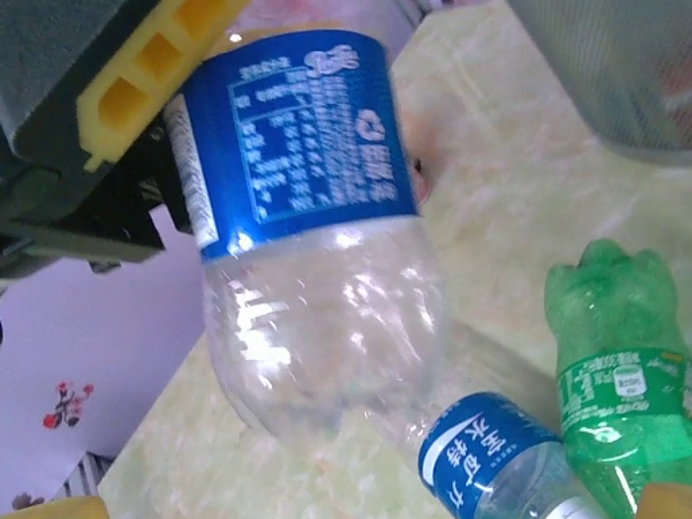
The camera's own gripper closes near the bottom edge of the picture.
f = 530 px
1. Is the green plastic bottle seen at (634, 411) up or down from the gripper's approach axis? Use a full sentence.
For pointing at the green plastic bottle seen at (634, 411), the required vertical shift in the end effector's frame is down.
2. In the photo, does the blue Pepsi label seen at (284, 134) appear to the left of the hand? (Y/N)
Y.
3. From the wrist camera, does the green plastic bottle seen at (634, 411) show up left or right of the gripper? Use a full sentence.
The side of the gripper that the green plastic bottle seen at (634, 411) is on is the right.
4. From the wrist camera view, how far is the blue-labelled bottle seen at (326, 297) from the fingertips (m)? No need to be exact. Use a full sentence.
Measured at the fingertips, my distance to the blue-labelled bottle seen at (326, 297) is 0.05m.
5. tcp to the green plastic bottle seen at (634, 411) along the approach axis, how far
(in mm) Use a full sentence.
The remaining forward travel before the fingers are even with the green plastic bottle seen at (634, 411) is 103mm.
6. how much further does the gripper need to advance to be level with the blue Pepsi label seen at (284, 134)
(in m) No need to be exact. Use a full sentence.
Along where the gripper points, the separation between its tips and the blue Pepsi label seen at (284, 134) is 0.05m.
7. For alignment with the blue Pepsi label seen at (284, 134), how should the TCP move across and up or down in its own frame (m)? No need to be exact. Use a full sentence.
To line the gripper up with the blue Pepsi label seen at (284, 134) in its own frame, it should move 0.02m to the left and 0.06m up.
